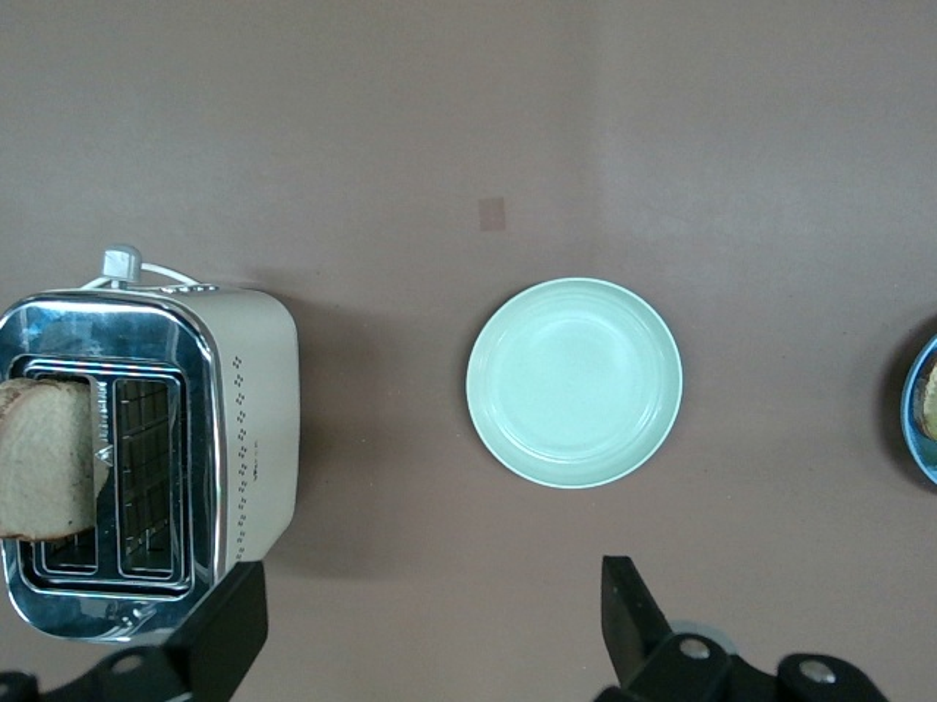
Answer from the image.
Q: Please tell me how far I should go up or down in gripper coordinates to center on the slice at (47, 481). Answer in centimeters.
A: Down by 3.5 cm
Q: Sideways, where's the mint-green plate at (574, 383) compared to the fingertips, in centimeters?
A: Right by 10.6 cm
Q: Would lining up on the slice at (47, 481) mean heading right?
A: No
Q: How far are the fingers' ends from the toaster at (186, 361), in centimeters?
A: About 27.1 cm
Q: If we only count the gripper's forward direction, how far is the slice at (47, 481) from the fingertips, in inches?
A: About 7.6 in
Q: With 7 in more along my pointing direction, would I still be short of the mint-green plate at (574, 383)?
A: Yes
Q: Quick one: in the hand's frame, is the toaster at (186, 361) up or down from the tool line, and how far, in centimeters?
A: Up by 4.2 cm
